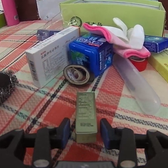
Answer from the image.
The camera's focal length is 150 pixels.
Ignore everything else; how wide is the olive-green slim box at x=86, y=115?
Answer:
2.0 cm
Of the olive-green slim box at x=86, y=115 and the tape roll at x=76, y=73, which sits deeper in the scene?
Answer:
the tape roll
Based on this photo, what's the distance between the olive-green slim box at x=86, y=115 and the open lime-green box at x=114, y=14?
Answer:
28.2 cm
Depth of the open lime-green box at x=114, y=14 from the viewer?
Answer:
32.4 cm
